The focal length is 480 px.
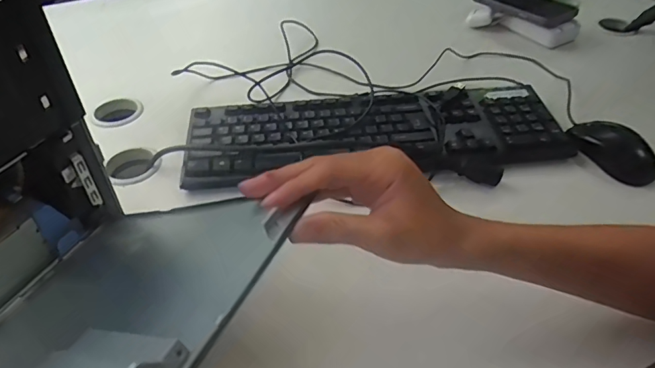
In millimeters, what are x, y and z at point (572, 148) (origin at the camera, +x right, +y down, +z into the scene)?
(281, -41, 554)

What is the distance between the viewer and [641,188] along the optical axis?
522 millimetres

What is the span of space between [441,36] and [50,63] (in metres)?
0.909

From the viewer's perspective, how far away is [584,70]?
775mm

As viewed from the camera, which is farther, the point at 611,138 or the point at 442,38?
the point at 442,38

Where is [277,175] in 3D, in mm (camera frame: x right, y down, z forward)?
(-34, -6, 332)

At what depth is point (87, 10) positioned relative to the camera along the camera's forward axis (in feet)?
3.137

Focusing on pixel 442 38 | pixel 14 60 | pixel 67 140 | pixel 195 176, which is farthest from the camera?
pixel 442 38

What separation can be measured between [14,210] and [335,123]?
1.098ft

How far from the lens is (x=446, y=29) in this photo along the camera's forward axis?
1.051m

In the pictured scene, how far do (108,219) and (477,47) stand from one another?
2.363 feet

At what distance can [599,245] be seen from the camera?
0.353 meters

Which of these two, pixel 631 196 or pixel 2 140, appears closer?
pixel 2 140

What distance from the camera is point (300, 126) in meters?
0.579

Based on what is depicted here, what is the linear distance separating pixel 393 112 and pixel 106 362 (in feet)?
1.432

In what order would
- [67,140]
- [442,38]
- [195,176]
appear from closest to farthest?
[67,140] → [195,176] → [442,38]

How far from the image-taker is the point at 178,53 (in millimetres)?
1008

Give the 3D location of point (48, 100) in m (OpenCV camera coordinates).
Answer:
(-0.220, -0.065, 0.381)

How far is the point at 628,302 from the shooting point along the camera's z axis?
1.202 feet

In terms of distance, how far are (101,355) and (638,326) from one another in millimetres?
396

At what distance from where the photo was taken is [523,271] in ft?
1.199

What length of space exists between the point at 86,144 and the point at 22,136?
0.060 metres

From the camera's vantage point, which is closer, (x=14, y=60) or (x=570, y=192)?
(x=14, y=60)
